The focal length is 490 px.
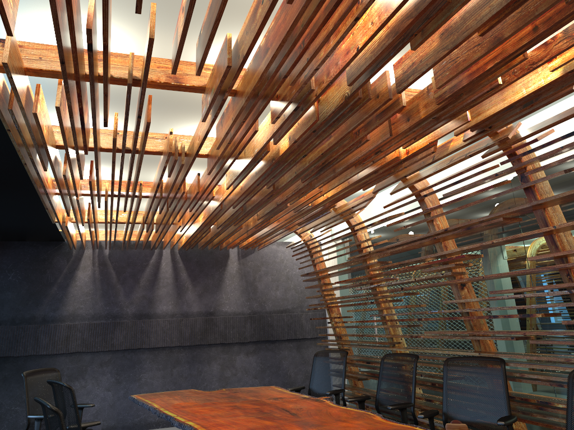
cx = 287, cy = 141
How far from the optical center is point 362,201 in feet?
18.8

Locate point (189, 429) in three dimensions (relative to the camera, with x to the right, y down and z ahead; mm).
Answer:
(-806, 2373, 4049)

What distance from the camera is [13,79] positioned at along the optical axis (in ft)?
8.81

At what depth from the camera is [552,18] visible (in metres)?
2.42

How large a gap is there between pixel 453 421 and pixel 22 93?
3.08 metres

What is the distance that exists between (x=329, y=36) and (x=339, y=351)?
5.06 m

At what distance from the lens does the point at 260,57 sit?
111 inches

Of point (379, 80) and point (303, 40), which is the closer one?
point (303, 40)

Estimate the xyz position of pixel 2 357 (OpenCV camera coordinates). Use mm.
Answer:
(-4388, 3338, 7583)

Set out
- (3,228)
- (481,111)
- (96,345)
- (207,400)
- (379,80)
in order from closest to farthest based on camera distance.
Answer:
(379,80) → (481,111) → (207,400) → (3,228) → (96,345)

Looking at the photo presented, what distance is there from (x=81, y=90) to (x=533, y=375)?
13.3 feet

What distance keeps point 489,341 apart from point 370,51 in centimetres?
361

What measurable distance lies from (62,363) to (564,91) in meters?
8.07

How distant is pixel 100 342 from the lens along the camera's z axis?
807cm

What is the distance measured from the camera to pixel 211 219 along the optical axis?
6514 millimetres

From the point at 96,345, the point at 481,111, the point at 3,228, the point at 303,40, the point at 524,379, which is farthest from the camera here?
the point at 96,345

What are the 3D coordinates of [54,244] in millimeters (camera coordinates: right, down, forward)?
(-3960, 1754, 8358)

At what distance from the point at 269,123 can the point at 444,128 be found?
136 cm

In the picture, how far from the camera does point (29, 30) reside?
338 cm

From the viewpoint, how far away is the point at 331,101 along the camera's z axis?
336 cm

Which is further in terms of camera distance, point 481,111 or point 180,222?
point 180,222

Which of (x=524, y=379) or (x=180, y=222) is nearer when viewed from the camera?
(x=524, y=379)

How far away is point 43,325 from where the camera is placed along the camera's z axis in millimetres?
7885
